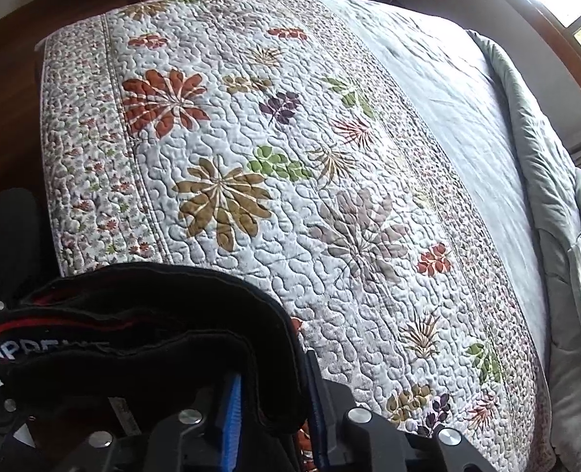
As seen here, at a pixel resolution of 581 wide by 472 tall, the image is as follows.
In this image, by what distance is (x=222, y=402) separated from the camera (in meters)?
0.076

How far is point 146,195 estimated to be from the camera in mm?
396

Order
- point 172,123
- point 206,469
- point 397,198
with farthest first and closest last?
1. point 397,198
2. point 172,123
3. point 206,469

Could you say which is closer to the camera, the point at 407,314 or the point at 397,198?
the point at 407,314

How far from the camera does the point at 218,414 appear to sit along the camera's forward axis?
0.071 meters

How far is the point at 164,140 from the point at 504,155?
0.959 meters

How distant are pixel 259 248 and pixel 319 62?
468mm

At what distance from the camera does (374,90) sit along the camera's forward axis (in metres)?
0.635

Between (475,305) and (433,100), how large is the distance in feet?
1.865

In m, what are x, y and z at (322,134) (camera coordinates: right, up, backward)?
(0.058, 0.184, -0.521)

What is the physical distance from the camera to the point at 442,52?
2.875 feet

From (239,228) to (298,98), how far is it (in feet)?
0.971

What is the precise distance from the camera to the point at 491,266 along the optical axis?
56.2 cm

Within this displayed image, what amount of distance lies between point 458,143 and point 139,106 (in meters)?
0.747

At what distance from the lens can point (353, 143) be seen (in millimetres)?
540

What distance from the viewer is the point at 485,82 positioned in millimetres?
911

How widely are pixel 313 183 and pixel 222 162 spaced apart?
14.5 centimetres

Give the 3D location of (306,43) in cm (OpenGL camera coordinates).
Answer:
(4.4, 46.9, -61.5)

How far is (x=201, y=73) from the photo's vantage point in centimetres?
48.6

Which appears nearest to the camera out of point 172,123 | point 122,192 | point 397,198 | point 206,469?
point 206,469

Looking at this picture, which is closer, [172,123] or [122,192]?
[122,192]

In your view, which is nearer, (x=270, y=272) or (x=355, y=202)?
(x=270, y=272)

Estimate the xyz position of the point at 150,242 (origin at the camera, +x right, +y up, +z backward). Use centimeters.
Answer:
(-18.9, -0.4, -37.7)
